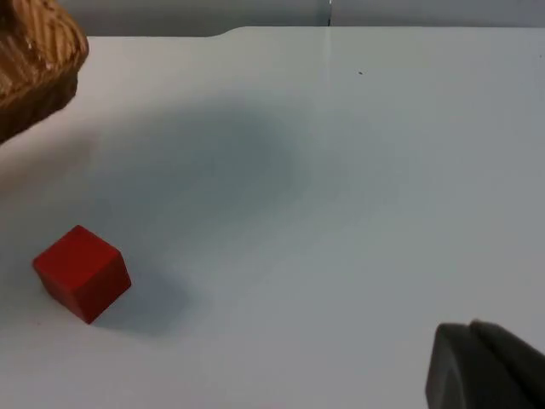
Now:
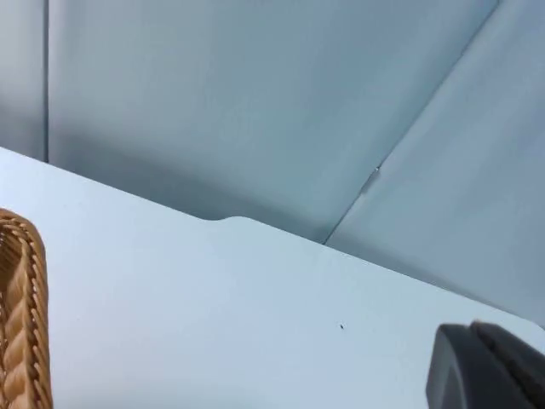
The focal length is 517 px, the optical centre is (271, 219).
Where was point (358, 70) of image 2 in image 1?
out of view
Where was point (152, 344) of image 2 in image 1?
[192, 120]
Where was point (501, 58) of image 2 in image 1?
out of view
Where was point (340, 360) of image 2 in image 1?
[366, 93]
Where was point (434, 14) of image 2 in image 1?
out of view
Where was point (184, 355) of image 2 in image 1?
[222, 121]
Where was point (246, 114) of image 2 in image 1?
out of view
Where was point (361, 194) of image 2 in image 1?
out of view
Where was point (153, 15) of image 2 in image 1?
out of view
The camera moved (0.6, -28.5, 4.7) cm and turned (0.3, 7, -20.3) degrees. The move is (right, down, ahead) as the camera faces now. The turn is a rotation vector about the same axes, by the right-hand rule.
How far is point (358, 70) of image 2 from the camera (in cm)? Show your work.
Match in image 1: out of view, so can't triangulate
Depth ≈ 55.4 cm
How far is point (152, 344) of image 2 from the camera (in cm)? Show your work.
Match in image 1: (192, 120)
Lens distortion: small
Without the rotation = (192, 120) rotated by (-0.3, -7, 20.3) degrees = (167, 88)
Disparity in y = 88 - 344 = -256 px
Pixels from centre = 88 - 219 = -131 px
Depth = (focal length * move down - pixels from centre * move ahead) / disparity = (517 * (-28.5) - (-131) * 4.7) / (-256) = (-14734.5 - (-615.7)) / (-256) = -14118.8 / (-256) = 55.2 cm
